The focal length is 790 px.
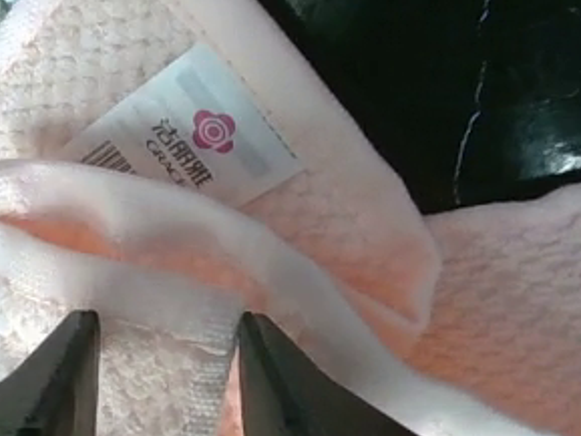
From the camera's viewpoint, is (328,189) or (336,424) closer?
(336,424)

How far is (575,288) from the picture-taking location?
5.76 inches

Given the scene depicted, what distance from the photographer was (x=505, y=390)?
154 millimetres

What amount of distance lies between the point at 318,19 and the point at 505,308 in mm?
62

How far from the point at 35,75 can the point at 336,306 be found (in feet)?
0.238

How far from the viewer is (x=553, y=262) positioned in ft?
0.478

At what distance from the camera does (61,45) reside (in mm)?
145

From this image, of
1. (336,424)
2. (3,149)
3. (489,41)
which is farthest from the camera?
(3,149)

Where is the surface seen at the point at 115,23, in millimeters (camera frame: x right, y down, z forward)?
(-32, -35, 140)

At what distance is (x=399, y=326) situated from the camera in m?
0.146

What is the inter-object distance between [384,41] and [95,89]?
5.4 cm

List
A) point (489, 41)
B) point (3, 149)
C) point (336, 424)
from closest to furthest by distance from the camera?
1. point (336, 424)
2. point (489, 41)
3. point (3, 149)

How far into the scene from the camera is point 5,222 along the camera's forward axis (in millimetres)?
153

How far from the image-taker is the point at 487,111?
139mm

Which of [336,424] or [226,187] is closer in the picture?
[336,424]

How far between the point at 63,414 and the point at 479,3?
8.9 cm

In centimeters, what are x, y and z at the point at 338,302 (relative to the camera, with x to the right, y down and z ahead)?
(0.8, 1.5, 14.0)

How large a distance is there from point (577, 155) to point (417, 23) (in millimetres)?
35

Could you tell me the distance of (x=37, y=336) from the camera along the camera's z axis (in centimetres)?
15.1

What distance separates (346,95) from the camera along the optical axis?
0.143 metres

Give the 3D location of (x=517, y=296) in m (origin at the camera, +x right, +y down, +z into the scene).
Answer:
(0.040, 0.014, 0.149)

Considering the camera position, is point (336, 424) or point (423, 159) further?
point (423, 159)
